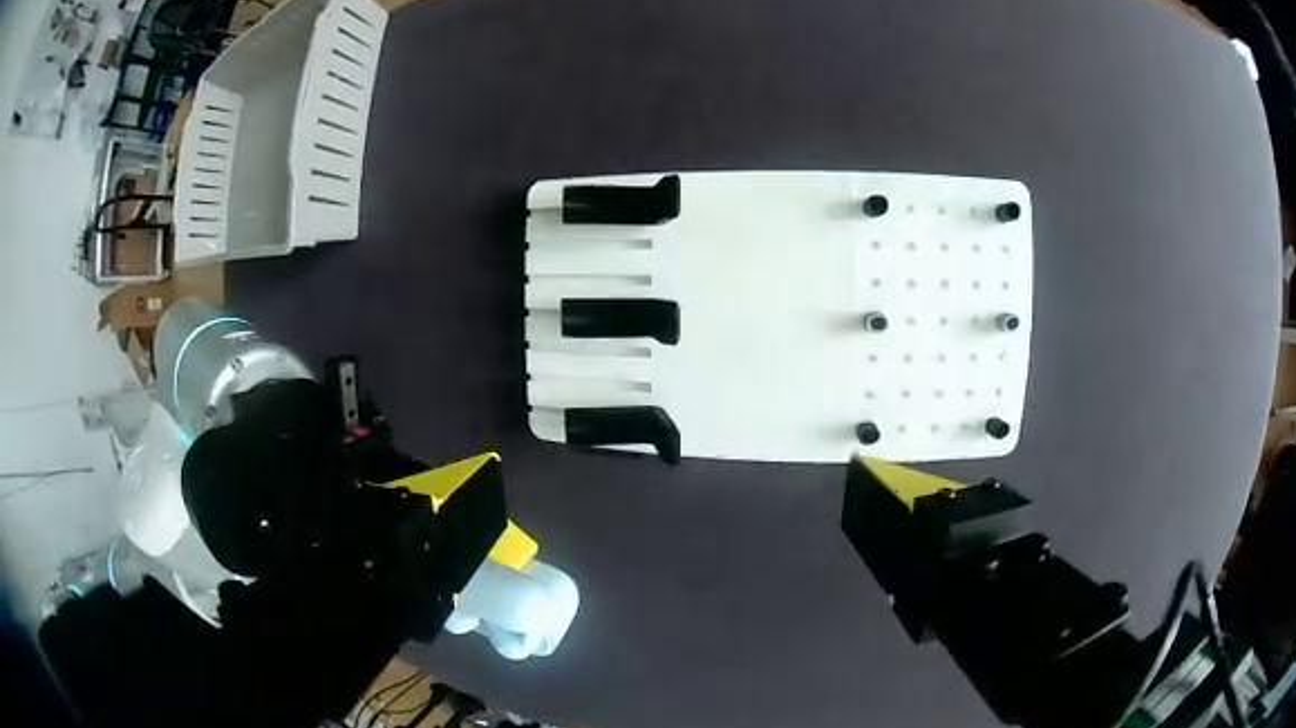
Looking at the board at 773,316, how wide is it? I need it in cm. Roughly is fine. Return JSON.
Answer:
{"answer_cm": 16}
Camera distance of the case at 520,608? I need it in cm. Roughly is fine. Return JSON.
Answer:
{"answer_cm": 11}
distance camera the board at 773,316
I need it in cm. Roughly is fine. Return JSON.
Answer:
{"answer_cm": 25}
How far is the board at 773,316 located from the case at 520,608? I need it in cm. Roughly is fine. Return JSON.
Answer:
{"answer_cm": 18}
